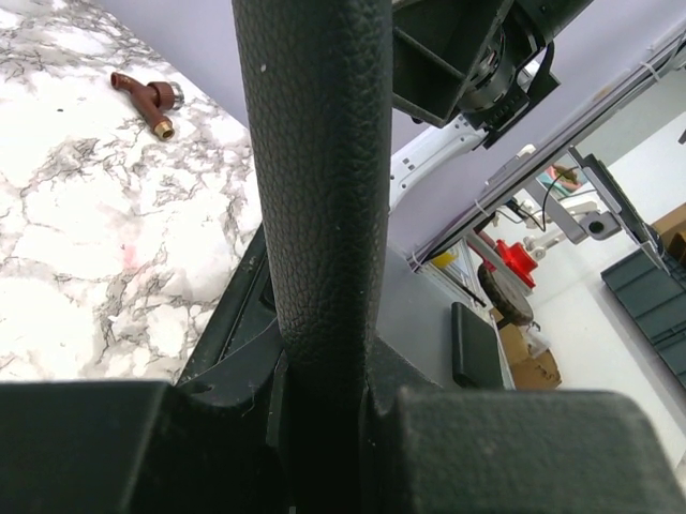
0.3 meters — is the spot at column 428, row 72 closer than that to the camera? Format: JSON
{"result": true}
Next: the spot at column 49, row 142 or the spot at column 464, row 329, which is closer to the camera? Format: JSON
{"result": "spot at column 49, row 142"}
Not the pixel distance, the real one: how far is the spot at column 106, row 344 from the spot at column 334, row 88, in m? Format: JSON
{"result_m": 0.35}
For this image, determine the depth of the spot at column 106, row 344. Report lengths in m. Format: JSON
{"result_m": 0.33}
nearer the camera? the spot at column 334, row 88 or the spot at column 30, row 290
Format: JSON
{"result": "spot at column 334, row 88"}
Looking at this photo, what's the depth of the spot at column 423, row 40, in m? Format: JSON
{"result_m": 0.18}
In the actual world, the spot at column 428, row 72 is how far from the spot at column 49, row 142, in m? Format: JSON
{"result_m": 0.41}
